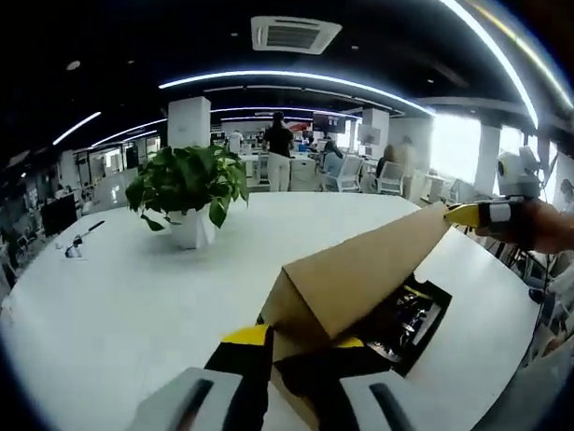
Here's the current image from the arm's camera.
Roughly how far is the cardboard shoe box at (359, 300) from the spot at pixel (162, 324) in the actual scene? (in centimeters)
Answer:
36.8 cm
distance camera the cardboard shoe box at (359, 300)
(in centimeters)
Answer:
8.0 cm
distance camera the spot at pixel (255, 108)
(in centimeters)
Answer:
532.2 cm
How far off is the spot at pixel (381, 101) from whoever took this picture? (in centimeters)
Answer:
409.8 cm
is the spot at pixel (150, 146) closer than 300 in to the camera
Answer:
yes
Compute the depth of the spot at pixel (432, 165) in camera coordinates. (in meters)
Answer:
3.709 m
